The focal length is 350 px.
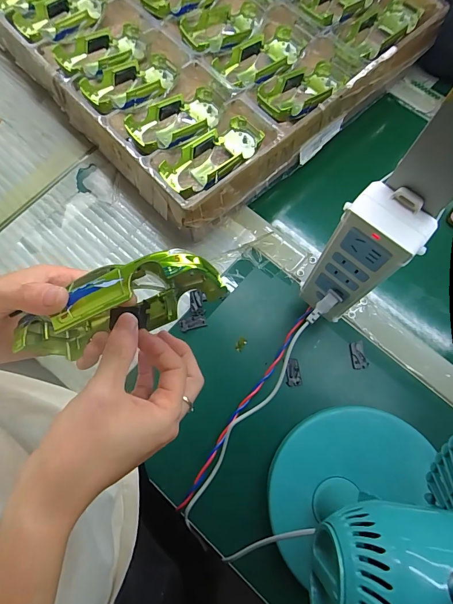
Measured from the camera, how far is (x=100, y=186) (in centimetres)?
50.1

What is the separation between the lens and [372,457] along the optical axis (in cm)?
37.4

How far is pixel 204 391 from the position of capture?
42.5 cm

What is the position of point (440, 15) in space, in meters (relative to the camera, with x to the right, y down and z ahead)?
(0.282, -0.378, 0.459)

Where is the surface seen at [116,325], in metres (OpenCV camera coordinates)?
(-0.066, 0.014, 0.211)

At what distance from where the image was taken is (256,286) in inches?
18.23

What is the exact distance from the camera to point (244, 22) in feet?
1.69

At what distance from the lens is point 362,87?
0.44 meters

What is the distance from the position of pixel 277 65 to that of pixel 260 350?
1.231 feet

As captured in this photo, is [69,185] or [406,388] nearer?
[406,388]

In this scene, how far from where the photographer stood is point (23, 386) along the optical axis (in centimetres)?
31.6

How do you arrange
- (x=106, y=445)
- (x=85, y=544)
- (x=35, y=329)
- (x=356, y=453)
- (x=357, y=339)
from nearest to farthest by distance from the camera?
(x=106, y=445), (x=35, y=329), (x=85, y=544), (x=356, y=453), (x=357, y=339)

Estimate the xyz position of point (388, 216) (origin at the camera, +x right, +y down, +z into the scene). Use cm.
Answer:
(10.7, -5.7, 23.1)

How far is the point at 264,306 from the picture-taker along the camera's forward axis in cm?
45.5

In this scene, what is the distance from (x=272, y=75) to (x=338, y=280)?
1.059 feet

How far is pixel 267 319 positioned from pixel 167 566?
0.954ft

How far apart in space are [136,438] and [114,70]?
1.560 ft

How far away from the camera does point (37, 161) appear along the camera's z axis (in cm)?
52.6

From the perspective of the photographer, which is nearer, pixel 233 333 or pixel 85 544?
pixel 85 544

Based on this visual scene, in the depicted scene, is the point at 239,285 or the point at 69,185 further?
the point at 69,185

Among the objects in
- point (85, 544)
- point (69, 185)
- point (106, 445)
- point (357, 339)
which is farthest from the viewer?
point (69, 185)

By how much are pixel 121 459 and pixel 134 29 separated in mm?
576

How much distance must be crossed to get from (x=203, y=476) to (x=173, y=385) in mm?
221
